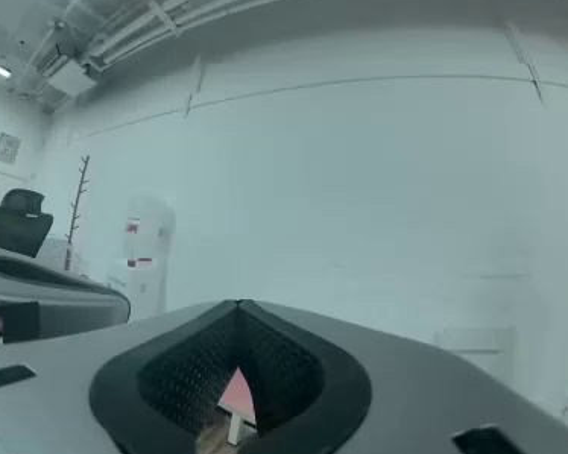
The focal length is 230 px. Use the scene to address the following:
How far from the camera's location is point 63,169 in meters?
2.108

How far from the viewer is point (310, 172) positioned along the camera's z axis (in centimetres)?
121.1

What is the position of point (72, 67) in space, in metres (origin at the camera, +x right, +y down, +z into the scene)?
(-2.364, -1.732, 1.507)

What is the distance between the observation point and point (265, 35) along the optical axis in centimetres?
138.0

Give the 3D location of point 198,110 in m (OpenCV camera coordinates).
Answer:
(-0.633, -0.871, 1.485)

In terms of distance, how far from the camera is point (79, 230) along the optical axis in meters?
1.789

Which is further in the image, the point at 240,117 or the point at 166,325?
the point at 240,117

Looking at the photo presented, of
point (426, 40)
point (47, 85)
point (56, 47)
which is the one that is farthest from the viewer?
point (47, 85)

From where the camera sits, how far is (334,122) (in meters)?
1.189

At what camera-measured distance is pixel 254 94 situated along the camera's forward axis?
135.6cm

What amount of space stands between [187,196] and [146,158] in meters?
0.603

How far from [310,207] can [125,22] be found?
7.682 feet

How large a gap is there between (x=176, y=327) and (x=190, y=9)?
2.005 m

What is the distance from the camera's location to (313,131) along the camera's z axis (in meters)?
1.222

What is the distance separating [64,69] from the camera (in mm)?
1491

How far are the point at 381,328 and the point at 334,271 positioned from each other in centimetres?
34.9

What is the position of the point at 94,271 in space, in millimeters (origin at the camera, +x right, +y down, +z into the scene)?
(-1641, 461, 1640)

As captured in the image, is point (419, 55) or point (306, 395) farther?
point (419, 55)

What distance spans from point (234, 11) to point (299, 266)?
5.719 ft

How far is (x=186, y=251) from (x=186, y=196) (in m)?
0.367

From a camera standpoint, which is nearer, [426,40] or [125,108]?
[426,40]

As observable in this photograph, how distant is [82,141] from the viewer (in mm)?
2007

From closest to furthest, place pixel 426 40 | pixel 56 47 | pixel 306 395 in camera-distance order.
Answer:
1. pixel 306 395
2. pixel 426 40
3. pixel 56 47
